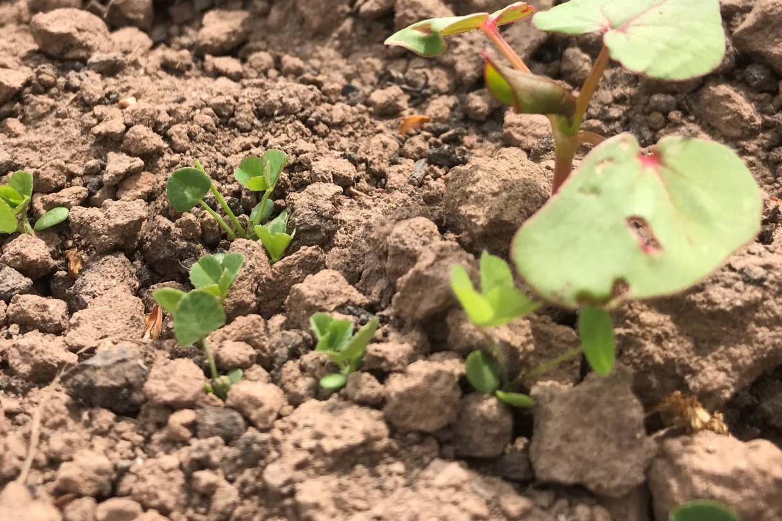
Q: Estimate the camera's range to the seedling sprout near (205, 311). (in mm)
A: About 233 mm.
